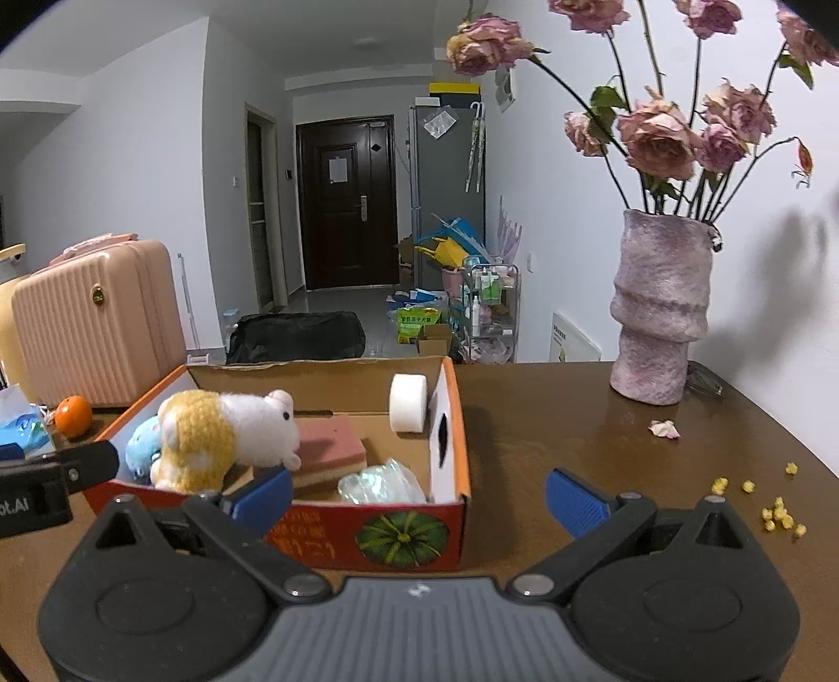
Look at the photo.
### Estimate the actual length of the white foam roll. Use cm.
roughly 6.0 cm

### how far the pink sponge at x=331, y=446 from the white foam roll at x=409, y=403
Use cm.
roughly 9.1 cm

### Does the white foam roll measure less than 8 cm from side to side?
yep

